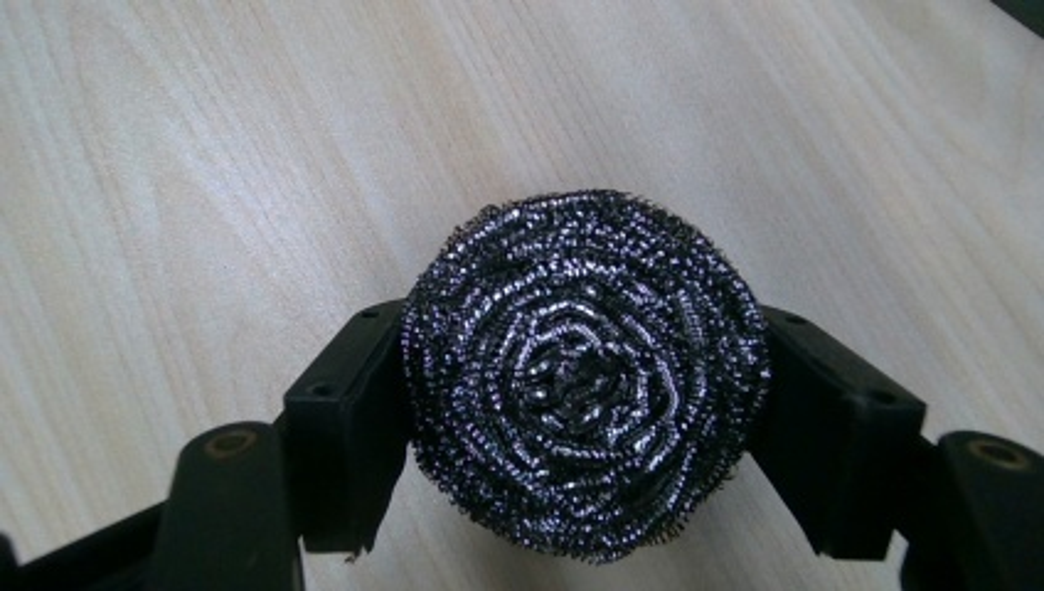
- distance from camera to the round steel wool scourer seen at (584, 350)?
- roughly 7.6cm
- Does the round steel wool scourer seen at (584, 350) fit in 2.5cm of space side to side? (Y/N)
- N
